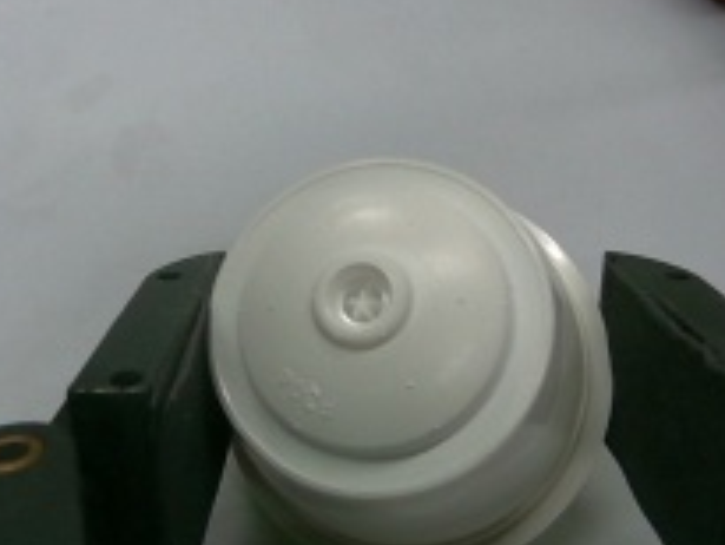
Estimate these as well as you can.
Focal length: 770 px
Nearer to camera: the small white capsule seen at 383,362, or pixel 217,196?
small white capsule seen at 383,362
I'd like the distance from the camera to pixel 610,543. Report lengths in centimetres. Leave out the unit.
11.1
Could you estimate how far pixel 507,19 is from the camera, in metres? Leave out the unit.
0.166
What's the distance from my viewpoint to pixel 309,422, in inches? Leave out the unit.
3.0
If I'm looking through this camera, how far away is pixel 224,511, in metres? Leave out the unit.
0.105
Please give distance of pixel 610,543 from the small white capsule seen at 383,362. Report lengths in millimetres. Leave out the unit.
56
